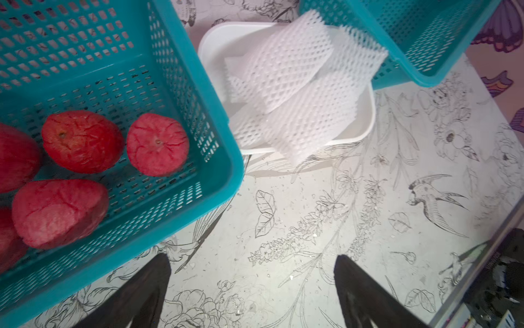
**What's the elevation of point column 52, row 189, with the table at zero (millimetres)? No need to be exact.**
71 mm.

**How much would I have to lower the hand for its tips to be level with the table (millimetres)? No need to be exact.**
182 mm.

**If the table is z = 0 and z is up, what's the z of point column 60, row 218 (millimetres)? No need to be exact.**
67 mm.

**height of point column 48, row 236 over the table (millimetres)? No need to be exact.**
66 mm.

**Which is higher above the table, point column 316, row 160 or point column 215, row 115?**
Point column 215, row 115.

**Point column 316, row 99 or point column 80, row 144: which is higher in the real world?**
Point column 316, row 99.

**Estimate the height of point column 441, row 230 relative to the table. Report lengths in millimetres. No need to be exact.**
0 mm.

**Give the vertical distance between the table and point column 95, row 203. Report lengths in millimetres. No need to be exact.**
49 mm.

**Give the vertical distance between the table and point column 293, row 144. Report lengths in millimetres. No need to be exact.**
99 mm.

